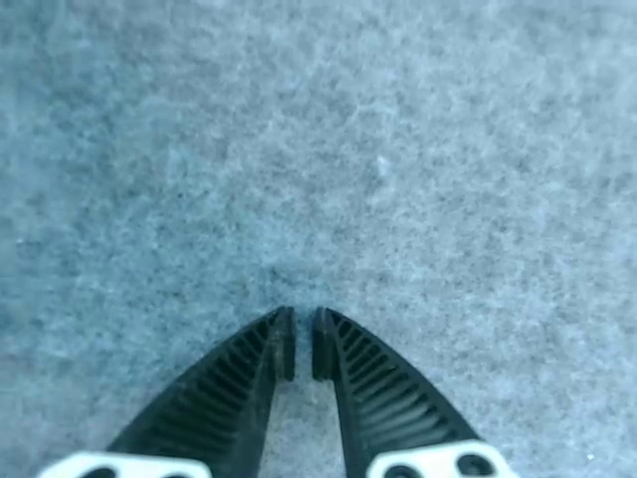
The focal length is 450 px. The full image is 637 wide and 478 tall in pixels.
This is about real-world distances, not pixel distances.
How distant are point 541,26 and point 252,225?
0.094 m

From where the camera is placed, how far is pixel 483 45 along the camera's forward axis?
0.390 feet

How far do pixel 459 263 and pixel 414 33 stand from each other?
0.203 ft

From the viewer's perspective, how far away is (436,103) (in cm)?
11.8

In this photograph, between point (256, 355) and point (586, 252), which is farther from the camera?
point (586, 252)

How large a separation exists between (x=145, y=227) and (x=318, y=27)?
6.6 cm

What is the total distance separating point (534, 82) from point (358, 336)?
0.083 m

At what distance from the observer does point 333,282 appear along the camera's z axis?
120mm

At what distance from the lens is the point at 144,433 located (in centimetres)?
8.0

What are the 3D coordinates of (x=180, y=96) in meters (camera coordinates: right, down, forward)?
(-0.036, -0.035, 0.110)

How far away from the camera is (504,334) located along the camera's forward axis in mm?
128

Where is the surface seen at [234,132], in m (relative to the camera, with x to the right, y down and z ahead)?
(-0.024, -0.027, 0.112)

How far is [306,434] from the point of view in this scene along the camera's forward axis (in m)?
0.124

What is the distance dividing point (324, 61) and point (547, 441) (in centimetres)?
12.5

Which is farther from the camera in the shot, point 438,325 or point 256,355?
point 438,325

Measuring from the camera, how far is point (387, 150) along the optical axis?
0.118m

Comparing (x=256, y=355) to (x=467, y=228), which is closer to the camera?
(x=256, y=355)

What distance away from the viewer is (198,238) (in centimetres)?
11.5

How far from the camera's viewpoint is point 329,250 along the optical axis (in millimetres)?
119

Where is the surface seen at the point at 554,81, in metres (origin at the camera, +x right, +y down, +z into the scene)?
(0.061, -0.043, 0.123)

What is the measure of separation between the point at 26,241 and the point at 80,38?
0.165 ft
